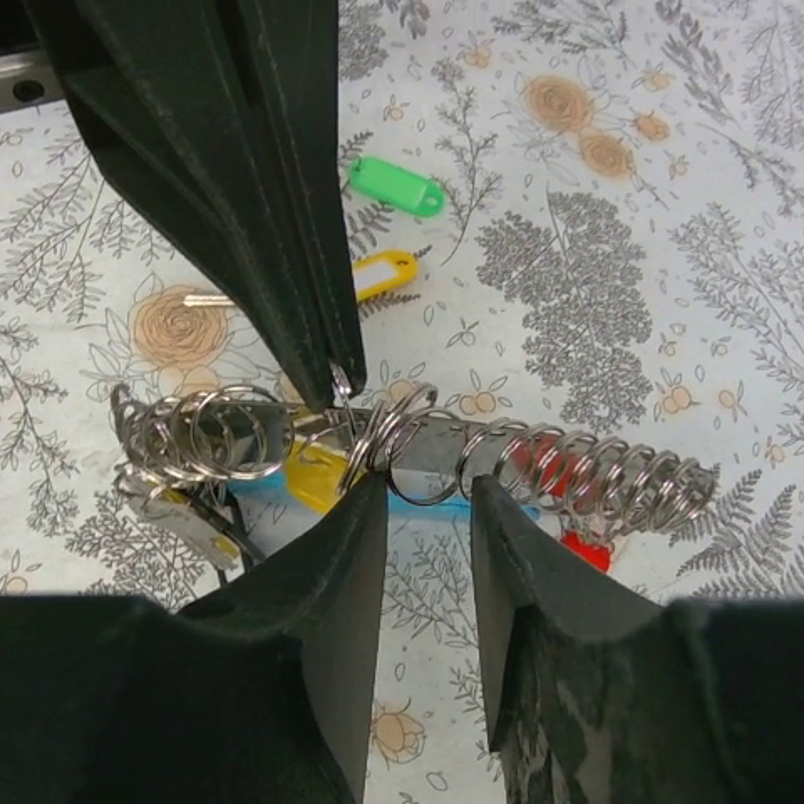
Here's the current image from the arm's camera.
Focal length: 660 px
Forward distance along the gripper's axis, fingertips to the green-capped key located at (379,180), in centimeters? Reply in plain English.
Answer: Along the gripper's pointing direction, the green-capped key located at (379,180) lies ahead of the fingertips by 20.5 cm.
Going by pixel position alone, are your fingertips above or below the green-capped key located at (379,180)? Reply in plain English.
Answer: In the photo, the fingertips are below the green-capped key located at (379,180).
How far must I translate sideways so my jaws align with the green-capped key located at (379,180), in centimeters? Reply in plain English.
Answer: In the left-right direction, the green-capped key located at (379,180) is displaced from the claw by 2.5 cm left.
